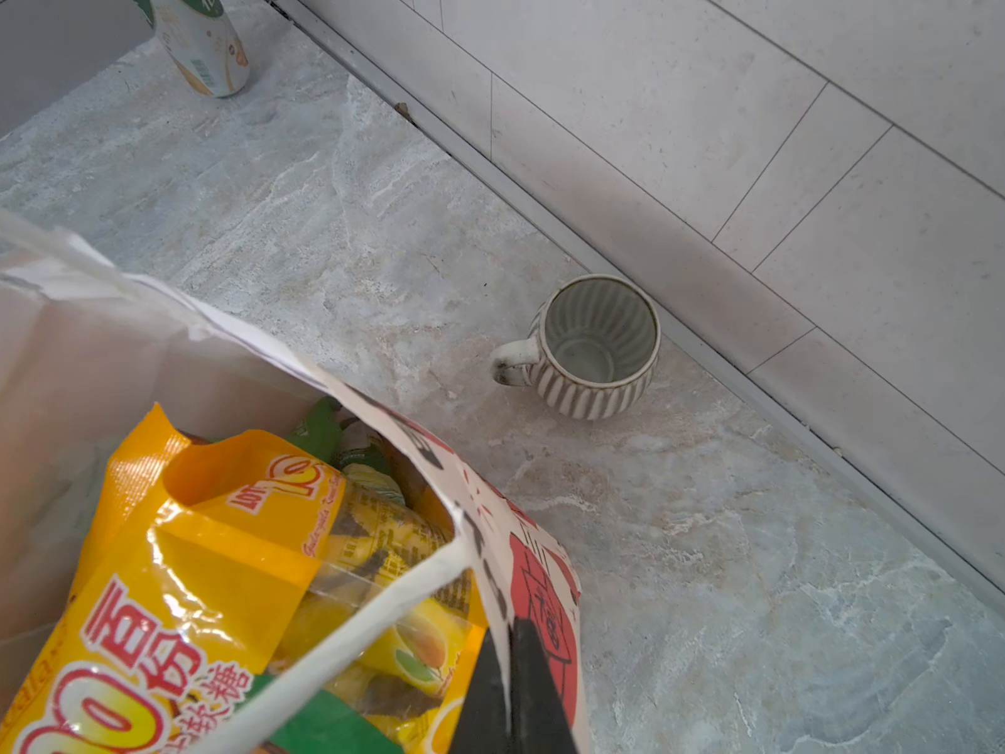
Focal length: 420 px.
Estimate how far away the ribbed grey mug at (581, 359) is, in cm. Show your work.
Actual size ~ 10.4 cm
Opposite edges: (542, 396), (647, 297)
Size in the image = sqrt((647 - 542)**2 + (396 - 297)**2) = 144 px
Distance from the camera = focal length * actual size / size in the image = 420 * 10.4 / 144 = 30.3 cm
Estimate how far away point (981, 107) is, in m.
0.183
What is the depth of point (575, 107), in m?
0.334
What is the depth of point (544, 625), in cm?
11.5
